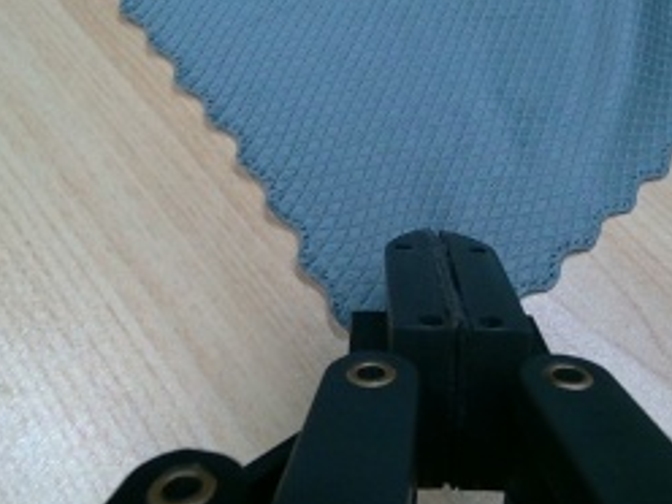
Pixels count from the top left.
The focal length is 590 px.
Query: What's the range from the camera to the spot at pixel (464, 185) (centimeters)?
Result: 12.7 cm.
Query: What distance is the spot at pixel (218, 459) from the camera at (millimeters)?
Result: 63 mm.
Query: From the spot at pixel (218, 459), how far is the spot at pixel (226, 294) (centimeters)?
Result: 5.5 cm.
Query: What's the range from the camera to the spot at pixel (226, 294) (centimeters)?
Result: 11.6 cm.
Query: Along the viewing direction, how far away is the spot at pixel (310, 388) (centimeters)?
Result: 10.7 cm.
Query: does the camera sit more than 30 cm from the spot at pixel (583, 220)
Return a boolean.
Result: False
